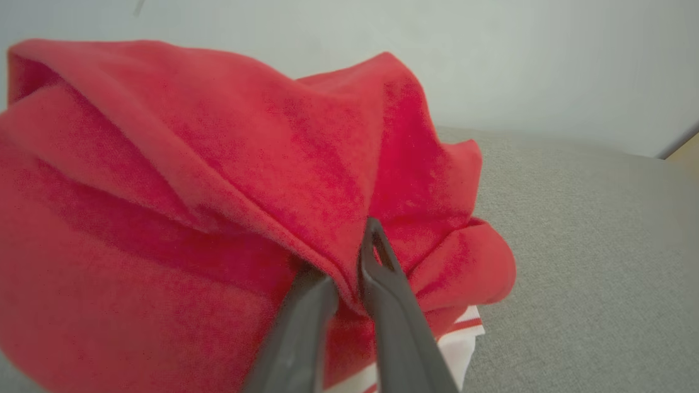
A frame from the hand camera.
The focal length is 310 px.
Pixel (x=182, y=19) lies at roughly 32.4 centimeters from the camera.
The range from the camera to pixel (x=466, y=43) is 39.8 centimeters.
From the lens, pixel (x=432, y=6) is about 35.9 centimeters away.
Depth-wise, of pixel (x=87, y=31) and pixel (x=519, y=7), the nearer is pixel (x=87, y=31).
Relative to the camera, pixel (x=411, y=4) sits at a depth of 35.3 centimeters.
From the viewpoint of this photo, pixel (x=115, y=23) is 31.3 centimeters away.
